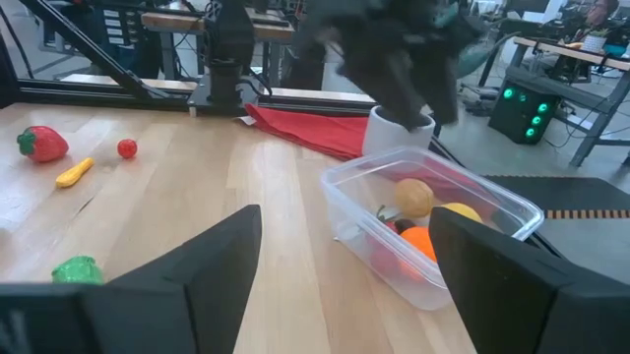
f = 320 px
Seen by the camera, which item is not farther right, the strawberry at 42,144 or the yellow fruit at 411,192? the strawberry
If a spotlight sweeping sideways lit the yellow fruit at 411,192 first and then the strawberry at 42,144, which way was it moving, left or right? left
